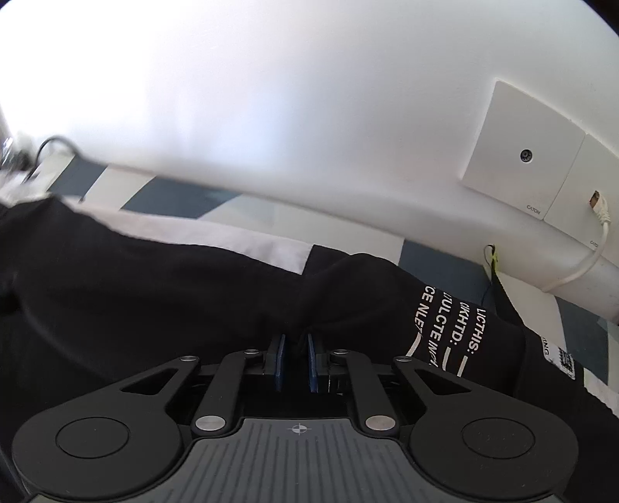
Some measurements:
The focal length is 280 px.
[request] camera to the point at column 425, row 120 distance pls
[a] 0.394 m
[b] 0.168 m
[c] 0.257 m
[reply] b
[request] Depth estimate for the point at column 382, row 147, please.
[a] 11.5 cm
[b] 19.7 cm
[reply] b
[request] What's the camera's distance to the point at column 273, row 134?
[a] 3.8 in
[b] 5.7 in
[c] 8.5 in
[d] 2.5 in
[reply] c
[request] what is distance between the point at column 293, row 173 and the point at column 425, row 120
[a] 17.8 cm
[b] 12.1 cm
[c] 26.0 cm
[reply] b
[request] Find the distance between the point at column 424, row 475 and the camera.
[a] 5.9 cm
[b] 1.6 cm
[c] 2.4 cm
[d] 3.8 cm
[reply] d
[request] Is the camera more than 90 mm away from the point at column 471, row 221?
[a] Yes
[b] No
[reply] a
